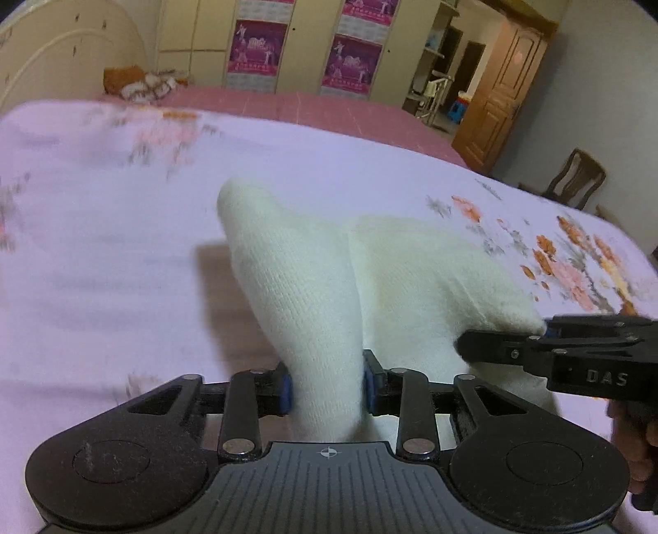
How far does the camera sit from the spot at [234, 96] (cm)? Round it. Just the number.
147
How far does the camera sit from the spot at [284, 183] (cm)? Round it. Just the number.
32
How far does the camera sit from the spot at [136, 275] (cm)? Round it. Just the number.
20
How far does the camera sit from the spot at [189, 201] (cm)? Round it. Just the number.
26
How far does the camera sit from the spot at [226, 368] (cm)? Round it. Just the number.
18
